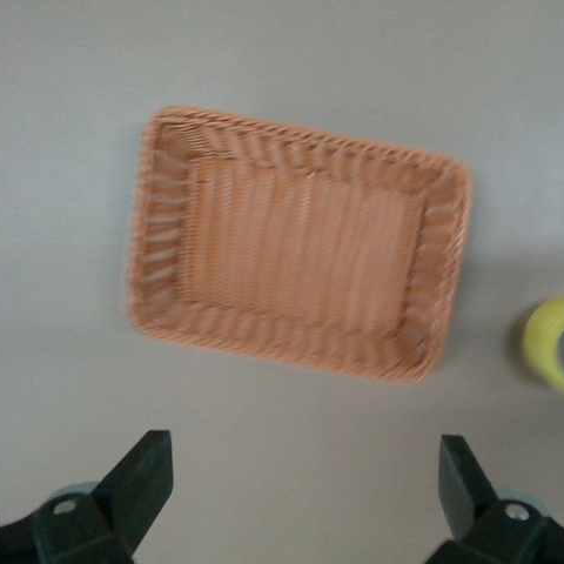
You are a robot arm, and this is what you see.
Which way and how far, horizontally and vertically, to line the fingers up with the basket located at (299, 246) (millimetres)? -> 28 mm to the left / 77 mm up
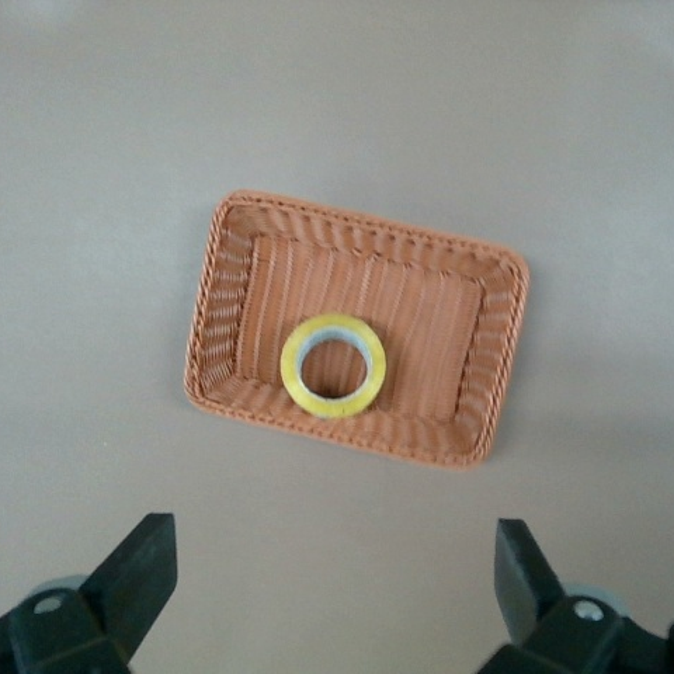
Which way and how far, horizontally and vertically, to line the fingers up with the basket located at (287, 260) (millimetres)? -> 78 mm to the left / 113 mm up
